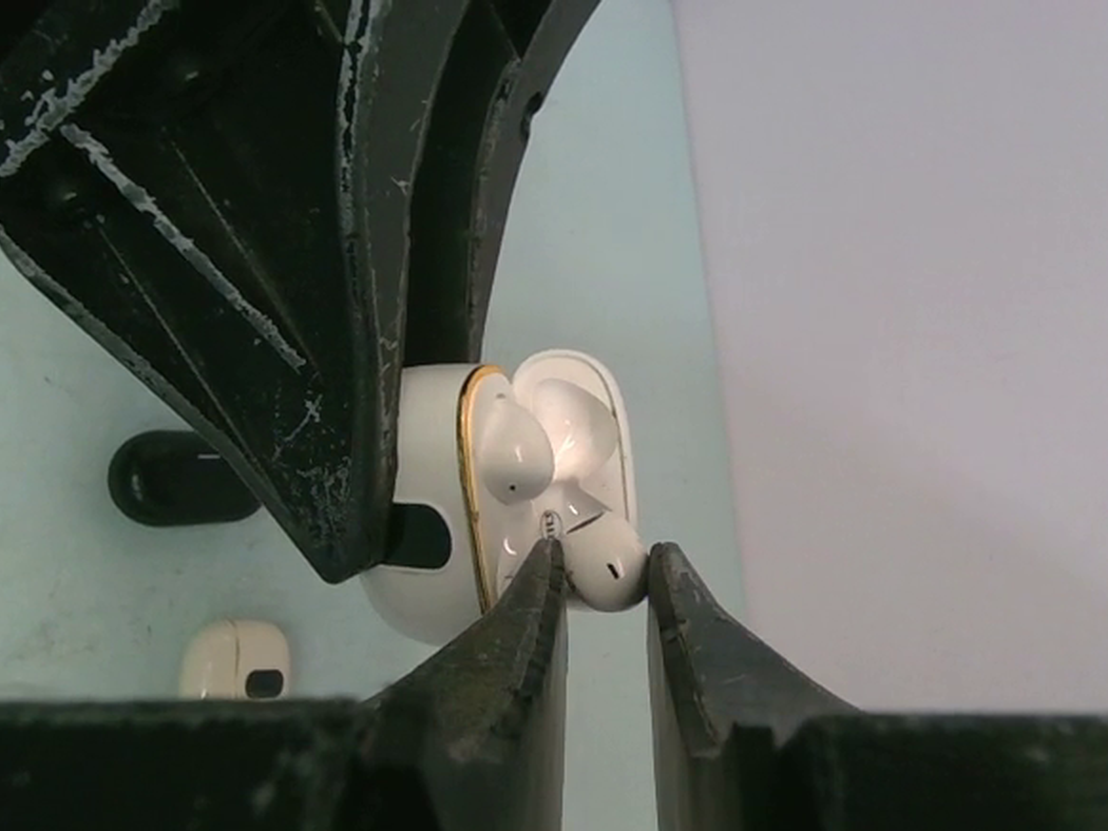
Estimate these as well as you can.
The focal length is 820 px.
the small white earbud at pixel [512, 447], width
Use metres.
0.015 metres
